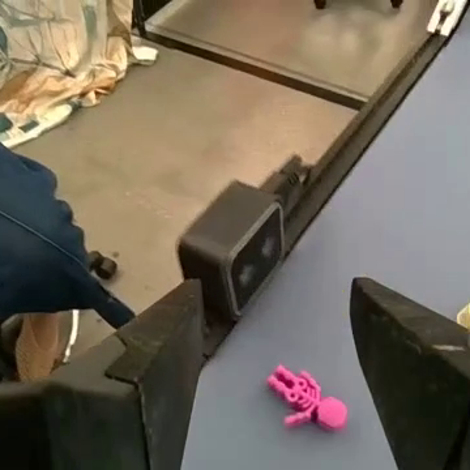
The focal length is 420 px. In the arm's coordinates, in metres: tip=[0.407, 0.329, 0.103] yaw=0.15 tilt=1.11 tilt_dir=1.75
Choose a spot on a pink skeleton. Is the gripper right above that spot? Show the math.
Pink skeleton: at (297, 389)
Where the gripper would land: (275, 431)
Gap right in the picture ≈ 0.009 m
Gap up in the picture ≈ 0.013 m
Picture right, in the arm's axes = (cos(yaw), sin(yaw)) = (cos(0.15), sin(0.15)) = (0.989, 0.149)
Picture up, in the arm's axes = (-sin(yaw), cos(yaw)) = (-0.149, 0.989)
Move = gap right × picture right + gap up × picture up = 0.009 × (0.989, 0.149) + 0.013 × (-0.149, 0.989) = (0.007, 0.014) m
Target = tip + move = (0.407, 0.329) + (0.007, 0.014) = (0.414, 0.343) m
Length of the move = √(0.007² + 0.014²) = 0.016 m
Lined up (within 0.02 m)? 0.016 < 0.02, so yes
